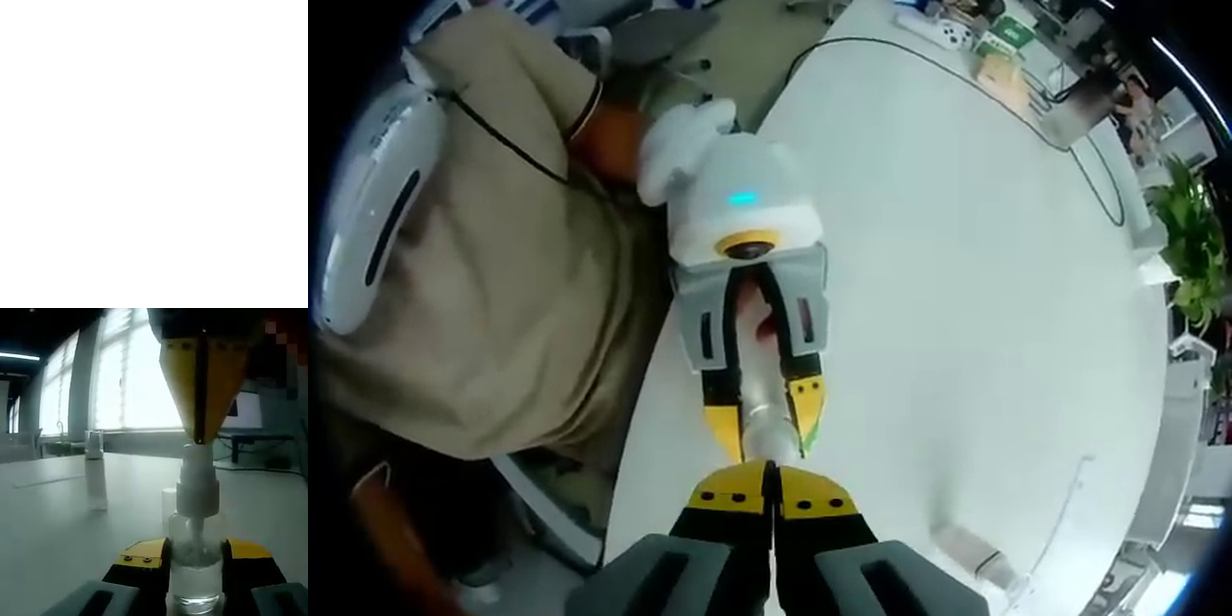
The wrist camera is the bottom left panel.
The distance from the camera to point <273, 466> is 23.3in.
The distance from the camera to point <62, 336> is 118.2in.
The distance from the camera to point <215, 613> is 3.5in.
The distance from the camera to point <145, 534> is 8.4in.
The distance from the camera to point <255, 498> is 11.9in.
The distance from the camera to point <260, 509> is 9.9in.
